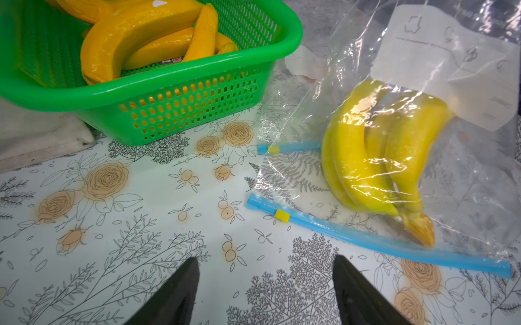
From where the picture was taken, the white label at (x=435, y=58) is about 143 millimetres away.
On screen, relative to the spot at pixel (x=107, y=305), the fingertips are higher.
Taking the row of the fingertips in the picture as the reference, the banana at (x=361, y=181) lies above it.
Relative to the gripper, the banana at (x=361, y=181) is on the right.
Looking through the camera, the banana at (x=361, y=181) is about 171 millimetres away.
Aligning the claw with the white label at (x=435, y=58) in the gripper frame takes 134 millimetres to the right and 91 millimetres up.
